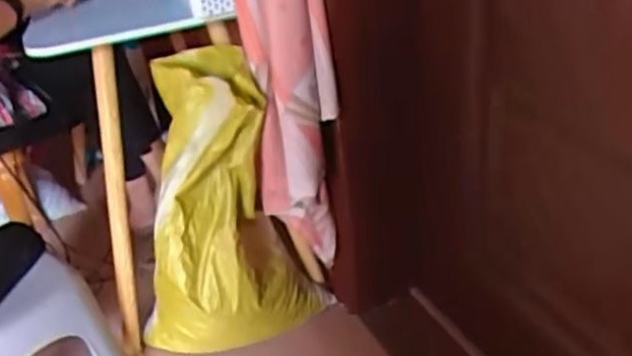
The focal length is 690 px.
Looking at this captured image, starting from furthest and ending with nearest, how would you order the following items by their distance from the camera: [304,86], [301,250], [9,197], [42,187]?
[42,187] → [301,250] → [9,197] → [304,86]

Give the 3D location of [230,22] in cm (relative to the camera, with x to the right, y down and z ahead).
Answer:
(-16.0, -29.4, 131.1)

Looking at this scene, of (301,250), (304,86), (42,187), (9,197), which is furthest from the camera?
(42,187)

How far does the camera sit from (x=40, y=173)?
6.621 feet

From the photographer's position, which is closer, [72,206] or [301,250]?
[301,250]

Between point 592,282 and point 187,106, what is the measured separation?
1.022 meters

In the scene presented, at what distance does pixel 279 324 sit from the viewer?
5.152 ft

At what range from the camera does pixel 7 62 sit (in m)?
1.551

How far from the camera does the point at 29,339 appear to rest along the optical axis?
1.296 m

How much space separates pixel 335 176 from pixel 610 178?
570mm

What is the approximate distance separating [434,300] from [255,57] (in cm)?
80.9

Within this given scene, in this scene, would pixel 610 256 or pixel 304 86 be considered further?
pixel 610 256

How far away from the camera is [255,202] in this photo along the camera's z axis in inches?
58.59

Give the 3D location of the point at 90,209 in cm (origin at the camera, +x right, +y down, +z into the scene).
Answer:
(-66.9, 9.5, 205.9)

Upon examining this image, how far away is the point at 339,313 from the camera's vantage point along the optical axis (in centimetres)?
169.4

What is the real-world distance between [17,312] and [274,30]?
72.0cm

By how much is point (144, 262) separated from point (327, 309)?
0.501 m

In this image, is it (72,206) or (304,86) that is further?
(72,206)

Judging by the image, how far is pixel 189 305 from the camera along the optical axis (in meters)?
1.430

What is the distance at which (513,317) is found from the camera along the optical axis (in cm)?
171.8

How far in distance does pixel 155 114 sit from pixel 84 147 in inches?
9.53

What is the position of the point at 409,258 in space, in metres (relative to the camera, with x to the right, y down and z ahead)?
(0.224, 0.193, 1.664)

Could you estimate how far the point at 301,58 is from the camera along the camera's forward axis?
123.4 centimetres
